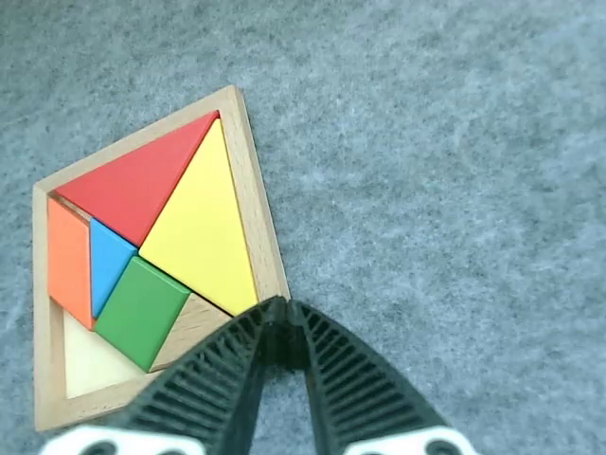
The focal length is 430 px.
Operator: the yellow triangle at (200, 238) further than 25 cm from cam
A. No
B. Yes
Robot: A
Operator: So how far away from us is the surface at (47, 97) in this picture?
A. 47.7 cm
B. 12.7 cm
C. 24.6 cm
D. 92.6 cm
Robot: C
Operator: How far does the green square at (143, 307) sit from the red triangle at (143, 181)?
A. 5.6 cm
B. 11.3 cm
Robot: A
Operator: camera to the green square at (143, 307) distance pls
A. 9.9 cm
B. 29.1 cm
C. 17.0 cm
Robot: C
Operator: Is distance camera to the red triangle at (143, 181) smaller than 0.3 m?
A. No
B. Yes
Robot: B
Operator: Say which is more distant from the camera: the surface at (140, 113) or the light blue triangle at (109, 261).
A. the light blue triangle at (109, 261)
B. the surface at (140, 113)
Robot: B
